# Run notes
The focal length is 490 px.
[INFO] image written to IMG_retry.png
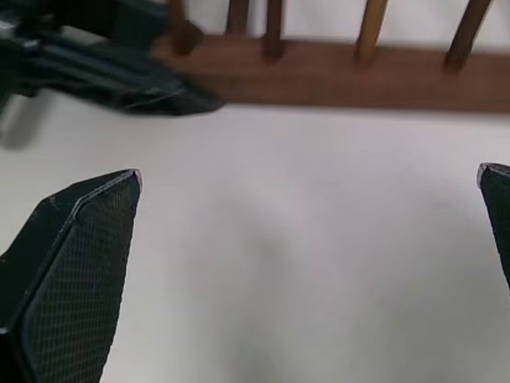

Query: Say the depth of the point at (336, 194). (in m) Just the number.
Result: 0.19
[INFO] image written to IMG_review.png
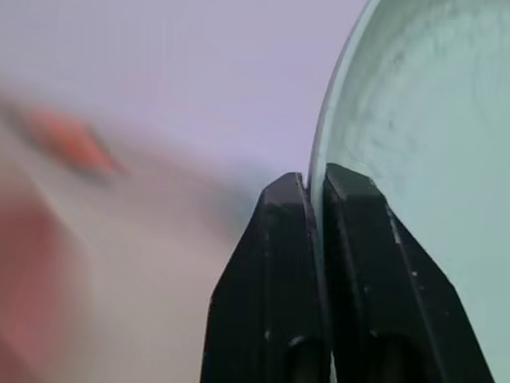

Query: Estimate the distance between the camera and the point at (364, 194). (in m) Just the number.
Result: 0.08
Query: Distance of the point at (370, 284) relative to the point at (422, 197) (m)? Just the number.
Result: 0.06
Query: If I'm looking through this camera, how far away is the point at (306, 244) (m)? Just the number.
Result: 0.07
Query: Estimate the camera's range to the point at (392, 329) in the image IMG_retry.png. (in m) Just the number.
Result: 0.16
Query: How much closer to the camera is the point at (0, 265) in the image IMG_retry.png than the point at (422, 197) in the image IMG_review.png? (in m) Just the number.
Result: 0.06
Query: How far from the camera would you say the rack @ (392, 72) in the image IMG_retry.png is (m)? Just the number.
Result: 0.19
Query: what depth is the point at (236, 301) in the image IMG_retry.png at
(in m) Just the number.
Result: 0.16
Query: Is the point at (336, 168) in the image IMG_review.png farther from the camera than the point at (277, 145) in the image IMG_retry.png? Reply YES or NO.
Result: NO.
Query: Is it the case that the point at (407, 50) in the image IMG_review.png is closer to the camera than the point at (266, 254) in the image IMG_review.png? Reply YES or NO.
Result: NO.
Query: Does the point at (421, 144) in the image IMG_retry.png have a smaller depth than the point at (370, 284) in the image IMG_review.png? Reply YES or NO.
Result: NO.
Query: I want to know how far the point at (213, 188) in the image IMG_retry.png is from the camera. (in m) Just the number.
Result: 0.19
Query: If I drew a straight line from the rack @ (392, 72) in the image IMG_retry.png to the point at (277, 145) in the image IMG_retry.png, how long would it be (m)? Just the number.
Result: 0.06
